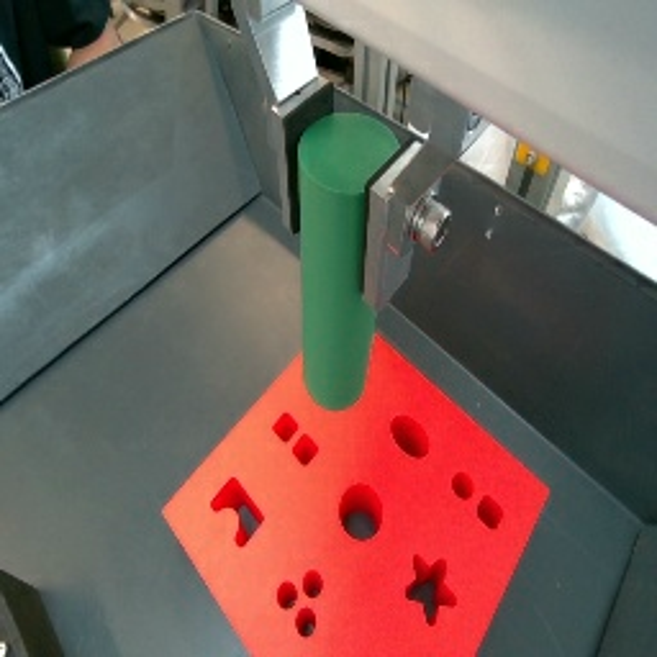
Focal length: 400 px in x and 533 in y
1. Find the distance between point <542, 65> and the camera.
about 64 mm
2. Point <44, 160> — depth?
about 455 mm
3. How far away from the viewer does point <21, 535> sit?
about 372 mm
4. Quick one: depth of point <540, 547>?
about 357 mm
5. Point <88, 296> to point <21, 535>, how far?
about 207 mm
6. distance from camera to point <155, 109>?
about 518 mm
